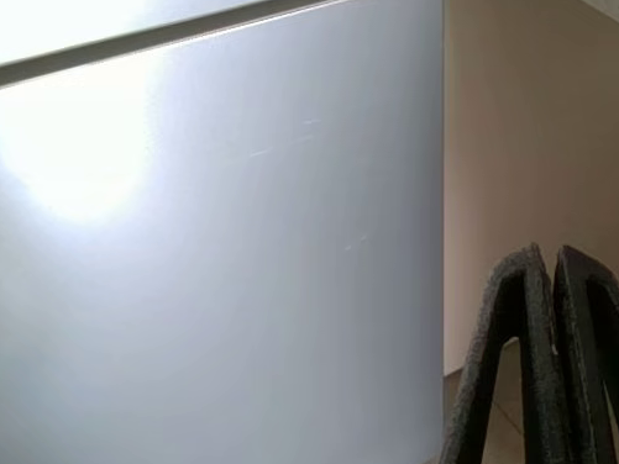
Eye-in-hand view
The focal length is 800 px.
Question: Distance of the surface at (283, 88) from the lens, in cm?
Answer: approx. 73.0 cm

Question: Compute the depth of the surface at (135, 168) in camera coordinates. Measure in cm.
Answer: approx. 71.5 cm

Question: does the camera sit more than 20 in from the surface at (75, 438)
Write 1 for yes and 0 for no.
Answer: 1

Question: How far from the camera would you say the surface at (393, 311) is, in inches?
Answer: approx. 38.0 in

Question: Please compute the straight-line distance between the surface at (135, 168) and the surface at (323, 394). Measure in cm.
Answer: approx. 40.4 cm

